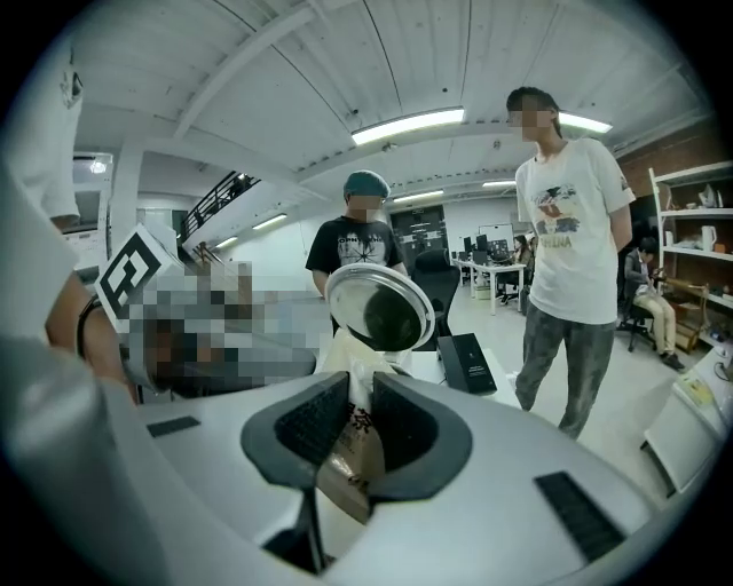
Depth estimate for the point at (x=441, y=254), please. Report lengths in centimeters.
Approximately 122.5cm.
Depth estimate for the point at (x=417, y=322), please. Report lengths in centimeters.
Approximately 16.9cm.
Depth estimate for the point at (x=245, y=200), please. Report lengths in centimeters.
Approximately 318.0cm.
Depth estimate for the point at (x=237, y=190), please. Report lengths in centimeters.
Approximately 330.3cm.
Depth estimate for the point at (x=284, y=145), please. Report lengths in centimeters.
Approximately 183.1cm.
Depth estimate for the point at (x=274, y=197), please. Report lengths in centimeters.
Approximately 329.9cm.
